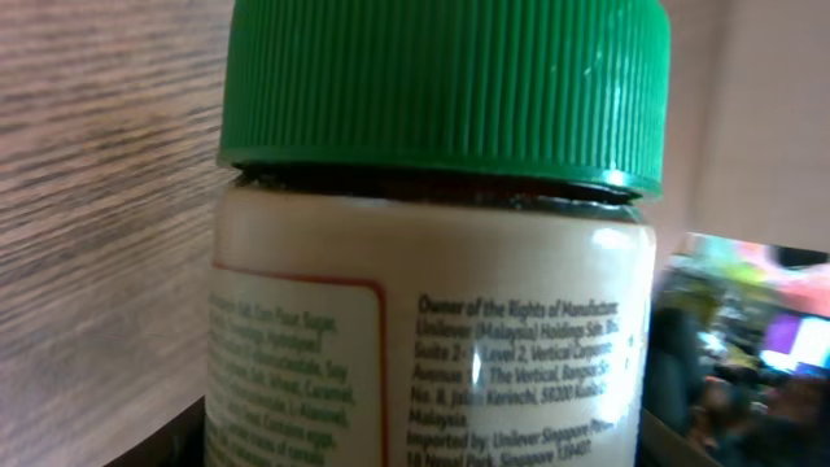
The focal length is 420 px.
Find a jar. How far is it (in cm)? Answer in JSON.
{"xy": [442, 131], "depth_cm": 4.8}
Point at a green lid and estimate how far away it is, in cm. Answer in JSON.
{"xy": [483, 86], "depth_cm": 4.8}
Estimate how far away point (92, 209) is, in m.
0.101
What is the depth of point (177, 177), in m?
0.113
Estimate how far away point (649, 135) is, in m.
0.058
